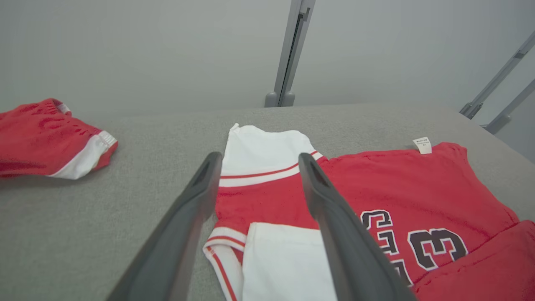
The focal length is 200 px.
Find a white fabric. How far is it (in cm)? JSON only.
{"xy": [77, 168], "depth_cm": 23.1}
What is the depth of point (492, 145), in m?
0.446
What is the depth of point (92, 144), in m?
0.252
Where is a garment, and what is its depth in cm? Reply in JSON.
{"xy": [52, 146], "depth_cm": 21.9}
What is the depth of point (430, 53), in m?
0.767
